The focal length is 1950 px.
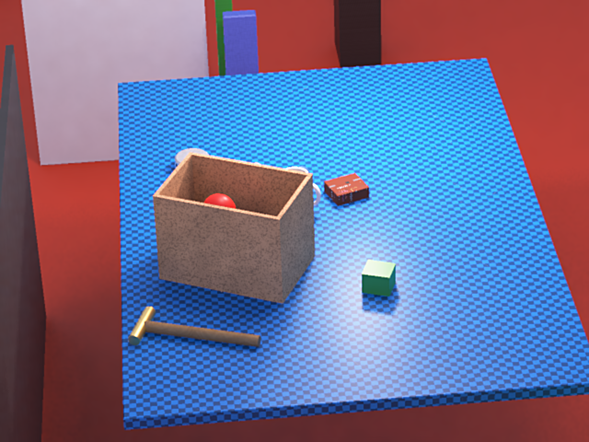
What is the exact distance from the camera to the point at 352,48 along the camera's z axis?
676.3 cm

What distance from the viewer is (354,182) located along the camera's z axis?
467.4cm

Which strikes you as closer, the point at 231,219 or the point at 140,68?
the point at 231,219

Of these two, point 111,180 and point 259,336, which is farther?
point 111,180

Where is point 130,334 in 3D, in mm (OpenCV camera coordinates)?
(-353, 244, 4194)

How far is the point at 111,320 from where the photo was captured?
18.252 ft

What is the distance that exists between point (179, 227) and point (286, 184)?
0.872 ft

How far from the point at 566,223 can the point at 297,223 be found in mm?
1806

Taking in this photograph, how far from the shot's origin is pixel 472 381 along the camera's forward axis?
13.296 ft

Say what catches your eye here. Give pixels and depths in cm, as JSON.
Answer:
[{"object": "box", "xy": [346, 189], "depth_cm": 465.1}]

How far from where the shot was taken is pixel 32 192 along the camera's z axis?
20.222ft

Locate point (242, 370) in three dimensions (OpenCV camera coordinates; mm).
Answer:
(-109, 315, 4109)

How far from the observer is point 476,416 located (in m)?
5.146

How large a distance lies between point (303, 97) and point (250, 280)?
3.009 feet

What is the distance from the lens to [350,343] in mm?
4177

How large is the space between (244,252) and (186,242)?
0.457 ft

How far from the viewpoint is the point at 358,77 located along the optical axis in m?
5.178

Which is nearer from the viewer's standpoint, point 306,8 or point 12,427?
point 12,427
